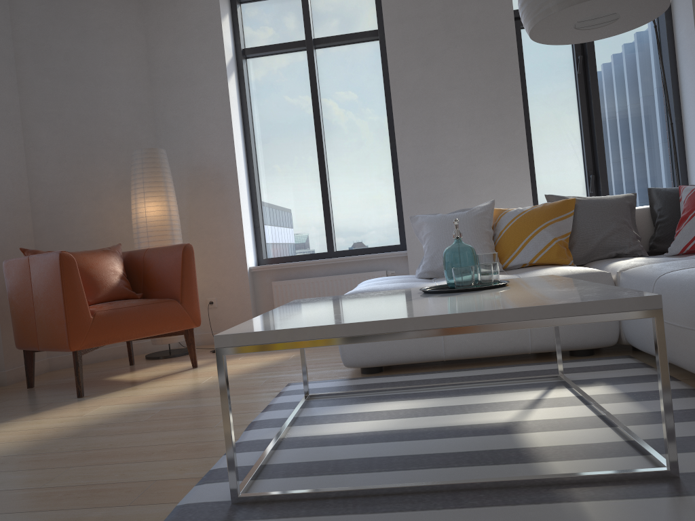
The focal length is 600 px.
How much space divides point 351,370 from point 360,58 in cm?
310

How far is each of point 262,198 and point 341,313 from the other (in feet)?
12.3

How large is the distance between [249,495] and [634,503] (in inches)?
35.6

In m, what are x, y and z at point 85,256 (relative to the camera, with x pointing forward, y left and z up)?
(3.71, 1.62, 0.02)

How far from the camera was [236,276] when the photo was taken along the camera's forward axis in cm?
491

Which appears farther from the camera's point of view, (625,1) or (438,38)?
(438,38)

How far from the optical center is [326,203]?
5162 millimetres

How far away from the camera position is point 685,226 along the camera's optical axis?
10.6 ft

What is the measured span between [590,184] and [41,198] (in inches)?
169

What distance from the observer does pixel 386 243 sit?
206 inches

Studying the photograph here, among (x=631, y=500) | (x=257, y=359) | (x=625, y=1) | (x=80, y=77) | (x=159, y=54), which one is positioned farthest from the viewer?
(x=159, y=54)

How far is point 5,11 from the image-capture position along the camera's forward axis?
4277mm

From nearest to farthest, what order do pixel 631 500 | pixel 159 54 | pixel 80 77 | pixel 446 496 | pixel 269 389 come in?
pixel 631 500, pixel 446 496, pixel 269 389, pixel 80 77, pixel 159 54

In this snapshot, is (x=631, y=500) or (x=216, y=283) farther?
(x=216, y=283)

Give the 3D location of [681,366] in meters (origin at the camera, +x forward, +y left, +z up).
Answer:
(2.26, -1.25, -0.40)

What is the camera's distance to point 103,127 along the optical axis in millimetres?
4695

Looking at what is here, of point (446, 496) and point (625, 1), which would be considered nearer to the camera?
point (446, 496)

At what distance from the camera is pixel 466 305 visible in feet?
5.31

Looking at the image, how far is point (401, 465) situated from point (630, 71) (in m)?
4.52

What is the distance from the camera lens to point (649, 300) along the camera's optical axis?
1.42 meters

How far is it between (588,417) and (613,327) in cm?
104

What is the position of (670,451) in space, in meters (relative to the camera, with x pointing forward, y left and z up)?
(1.42, -0.76, -0.45)

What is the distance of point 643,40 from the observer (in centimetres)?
499
